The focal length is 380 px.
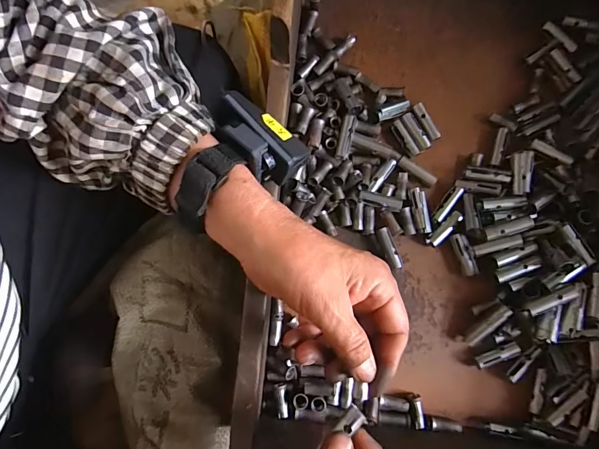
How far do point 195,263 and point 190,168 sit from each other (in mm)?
129

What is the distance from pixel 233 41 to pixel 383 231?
26.9cm

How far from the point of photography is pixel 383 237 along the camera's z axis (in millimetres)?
326

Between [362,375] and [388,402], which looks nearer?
[362,375]

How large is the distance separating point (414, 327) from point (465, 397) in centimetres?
7.0

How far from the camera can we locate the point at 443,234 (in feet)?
1.079

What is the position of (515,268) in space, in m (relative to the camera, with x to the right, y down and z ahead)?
(0.177, 0.036, 0.310)

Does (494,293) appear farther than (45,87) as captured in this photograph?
Yes

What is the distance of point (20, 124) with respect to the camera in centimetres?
23.6

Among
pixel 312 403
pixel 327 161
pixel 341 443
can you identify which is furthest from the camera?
pixel 327 161

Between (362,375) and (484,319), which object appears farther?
(484,319)

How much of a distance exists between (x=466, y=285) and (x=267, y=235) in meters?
0.200

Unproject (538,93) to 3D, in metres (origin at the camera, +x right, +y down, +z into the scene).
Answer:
(0.218, -0.120, 0.348)

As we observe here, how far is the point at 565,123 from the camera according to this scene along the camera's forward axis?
1.113 feet

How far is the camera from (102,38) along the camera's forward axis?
23.4 centimetres

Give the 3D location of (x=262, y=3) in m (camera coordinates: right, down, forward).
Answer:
(-0.039, -0.233, 0.401)

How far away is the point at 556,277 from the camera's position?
29.9cm

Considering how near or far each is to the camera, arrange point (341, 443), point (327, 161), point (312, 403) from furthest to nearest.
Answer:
point (327, 161) > point (312, 403) > point (341, 443)

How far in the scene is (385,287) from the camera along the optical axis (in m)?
0.234

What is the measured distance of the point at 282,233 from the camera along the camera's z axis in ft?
0.737

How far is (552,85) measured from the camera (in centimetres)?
34.8

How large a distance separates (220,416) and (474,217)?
27.0 centimetres

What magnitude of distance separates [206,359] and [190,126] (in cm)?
19.8
